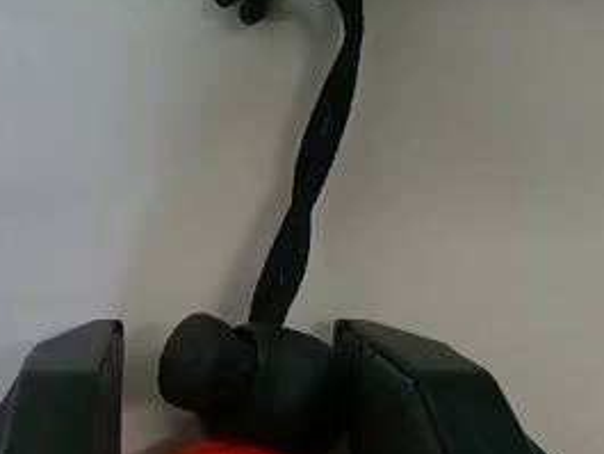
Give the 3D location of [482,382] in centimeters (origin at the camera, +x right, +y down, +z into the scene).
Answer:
(1.6, 1.4, 8.2)

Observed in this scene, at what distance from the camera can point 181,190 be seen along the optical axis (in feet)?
0.39

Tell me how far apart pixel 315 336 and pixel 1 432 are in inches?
1.69

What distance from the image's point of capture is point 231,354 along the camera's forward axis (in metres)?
0.10

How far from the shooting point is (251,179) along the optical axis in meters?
0.12

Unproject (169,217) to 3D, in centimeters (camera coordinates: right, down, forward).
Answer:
(-1.7, -0.1, 11.6)

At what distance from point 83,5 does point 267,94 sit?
3.1 centimetres

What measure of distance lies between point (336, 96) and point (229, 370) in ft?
0.14

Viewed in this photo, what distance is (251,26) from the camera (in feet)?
0.43

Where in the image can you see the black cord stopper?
(242, 382)

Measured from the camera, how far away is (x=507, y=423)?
0.08 metres

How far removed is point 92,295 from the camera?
0.11 metres

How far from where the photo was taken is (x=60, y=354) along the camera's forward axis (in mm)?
88

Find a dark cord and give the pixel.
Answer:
(308, 172)

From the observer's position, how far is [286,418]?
97 mm

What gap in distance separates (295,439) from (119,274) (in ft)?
0.10
